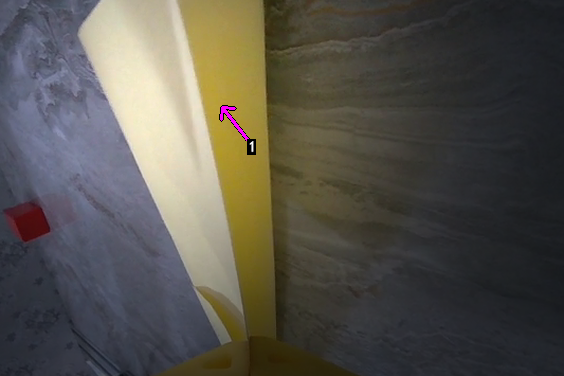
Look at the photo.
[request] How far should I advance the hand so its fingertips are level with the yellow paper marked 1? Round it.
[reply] 2 in
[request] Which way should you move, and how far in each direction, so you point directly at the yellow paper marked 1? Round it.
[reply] 0 in left, 2 in up
